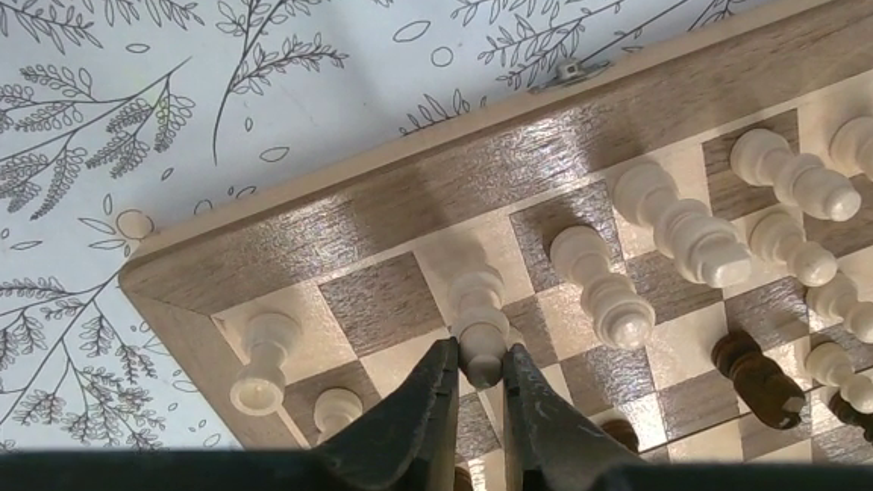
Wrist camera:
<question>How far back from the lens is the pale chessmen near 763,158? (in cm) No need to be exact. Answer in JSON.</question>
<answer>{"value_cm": 17}</answer>
